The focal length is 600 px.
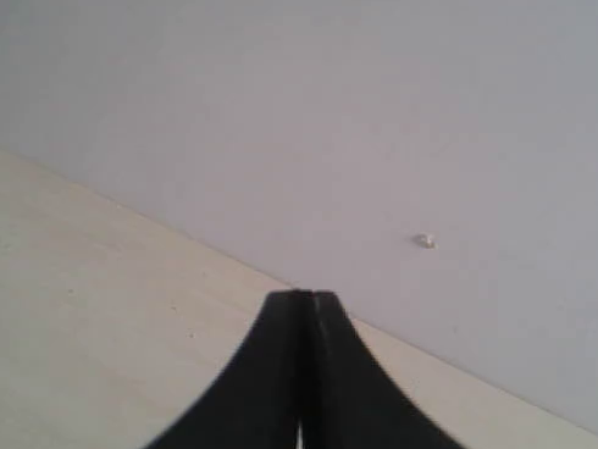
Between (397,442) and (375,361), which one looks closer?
(397,442)

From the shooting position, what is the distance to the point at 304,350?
0.097m

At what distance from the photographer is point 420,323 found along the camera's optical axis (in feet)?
2.434

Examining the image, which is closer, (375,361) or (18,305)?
(375,361)

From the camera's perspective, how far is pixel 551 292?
2.293 ft

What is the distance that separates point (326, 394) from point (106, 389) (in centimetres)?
41.5

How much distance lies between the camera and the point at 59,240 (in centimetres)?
60.3

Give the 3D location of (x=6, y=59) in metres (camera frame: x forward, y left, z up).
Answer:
(0.672, 0.330, 0.187)

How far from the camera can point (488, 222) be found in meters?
0.674

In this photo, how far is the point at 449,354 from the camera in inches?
29.67

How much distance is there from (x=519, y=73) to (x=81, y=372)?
0.486 metres

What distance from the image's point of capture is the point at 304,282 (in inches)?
29.10

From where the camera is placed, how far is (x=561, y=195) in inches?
25.56

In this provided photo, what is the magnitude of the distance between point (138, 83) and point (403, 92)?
0.292 meters

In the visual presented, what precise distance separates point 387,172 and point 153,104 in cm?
27.4

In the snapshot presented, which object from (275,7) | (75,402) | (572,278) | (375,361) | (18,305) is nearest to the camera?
(375,361)

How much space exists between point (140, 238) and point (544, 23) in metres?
0.481

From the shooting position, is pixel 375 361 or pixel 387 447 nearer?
pixel 387 447

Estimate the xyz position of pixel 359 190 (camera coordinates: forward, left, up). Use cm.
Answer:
(68.0, -6.9, 3.8)

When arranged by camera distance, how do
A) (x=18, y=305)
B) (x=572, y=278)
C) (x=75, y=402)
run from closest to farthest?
(x=75, y=402)
(x=18, y=305)
(x=572, y=278)

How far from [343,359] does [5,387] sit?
39.5 centimetres

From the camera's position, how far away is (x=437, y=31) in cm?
59.3

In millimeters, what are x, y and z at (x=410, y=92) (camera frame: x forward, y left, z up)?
(623, -118, 139)
